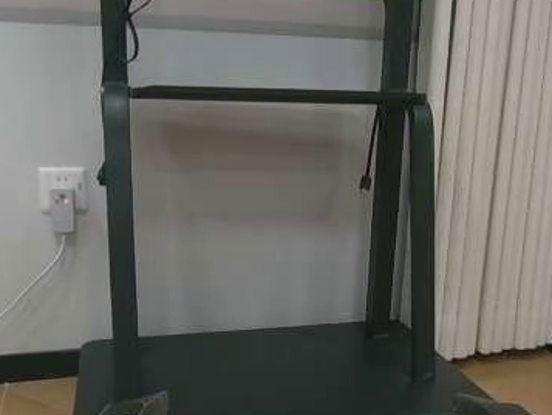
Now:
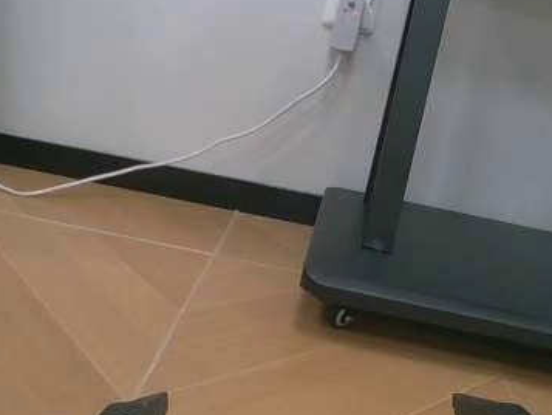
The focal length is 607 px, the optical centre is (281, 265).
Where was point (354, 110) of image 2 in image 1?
[90, 273]
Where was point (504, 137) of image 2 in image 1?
[219, 263]
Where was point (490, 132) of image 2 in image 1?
[207, 262]
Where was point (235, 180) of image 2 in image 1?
out of view
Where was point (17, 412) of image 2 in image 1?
out of view
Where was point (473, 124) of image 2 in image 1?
[192, 260]
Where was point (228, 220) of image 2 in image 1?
out of view
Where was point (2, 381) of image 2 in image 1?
out of view
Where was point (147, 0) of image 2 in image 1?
out of view
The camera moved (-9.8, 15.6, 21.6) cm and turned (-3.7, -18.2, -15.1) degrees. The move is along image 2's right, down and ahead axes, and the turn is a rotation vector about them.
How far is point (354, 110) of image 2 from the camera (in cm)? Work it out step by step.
Match in image 1: (90, 273)
Lens distortion: small
With the camera's turn undone = (90, 273) rotated by (3.7, 18.2, 15.1) degrees = (296, 211)
Parallax in y = 211 - 110 = 101 px
Pixels from centre = 211 - 265 = -54 px
Depth = (focal length * move down - pixels from centre * move ahead) / parallax = (607 * 15.6 - (-54) * 21.6) / 101 = (9469.2 - (-1166.4)) / 101 = 10635.6 / 101 = 105.3 cm
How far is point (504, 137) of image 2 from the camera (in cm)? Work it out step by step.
Match in image 1: (219, 263)
Lens distortion: small
With the camera's turn undone = (219, 263) rotated by (3.7, 18.2, 15.1) degrees = (420, 233)
Parallax in y = 233 - 137 = 96 px
Pixels from centre = 233 - 265 = -32 px
Depth = (focal length * move down - pixels from centre * move ahead) / parallax = (607 * 15.6 - (-32) * 21.6) / 96 = (9469.2 - (-691.2)) / 96 = 10160.4 / 96 = 105.8 cm
